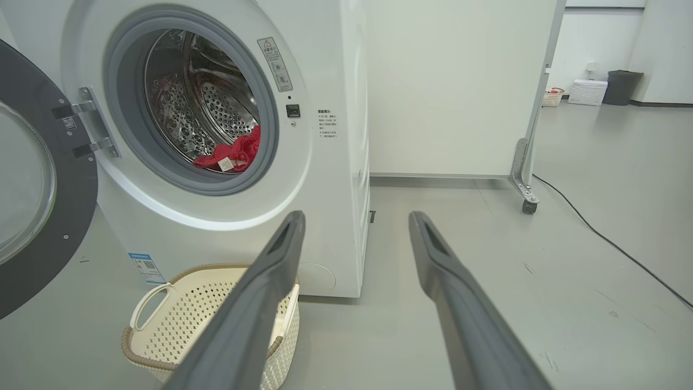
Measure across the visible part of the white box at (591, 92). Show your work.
Actual span ≈ 27.2 cm
Opposite edges: (571, 90), (604, 94)
Apparent span = √((604 - 571)² + (94 - 90)²) = 33 px
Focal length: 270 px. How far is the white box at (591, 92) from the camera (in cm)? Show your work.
Depth = focal length × actual span / apparent span = 270 × 27.2 / 33 = 222.5 cm
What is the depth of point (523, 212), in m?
0.929
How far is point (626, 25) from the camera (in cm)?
210.6
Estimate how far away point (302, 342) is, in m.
0.550
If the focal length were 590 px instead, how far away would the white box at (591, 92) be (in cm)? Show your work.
Depth = focal length × actual span / apparent span = 590 × 27.2 / 33 = 486.3 cm
